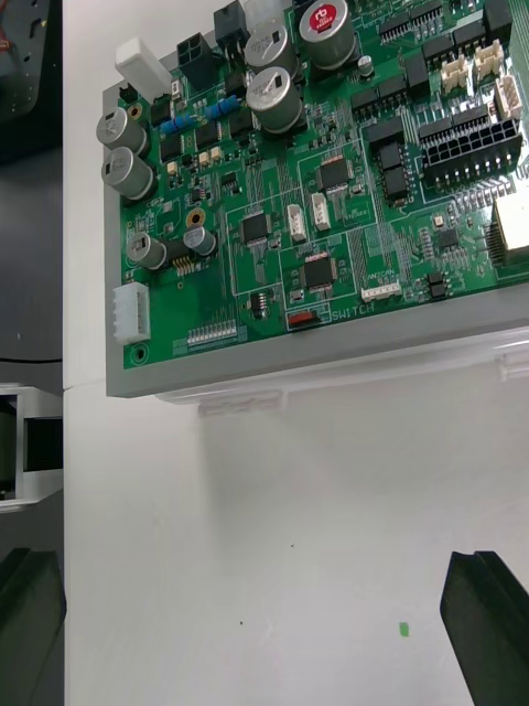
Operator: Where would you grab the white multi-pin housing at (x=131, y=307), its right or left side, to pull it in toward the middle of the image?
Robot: right
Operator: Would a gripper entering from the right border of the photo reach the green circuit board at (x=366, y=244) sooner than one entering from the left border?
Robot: yes
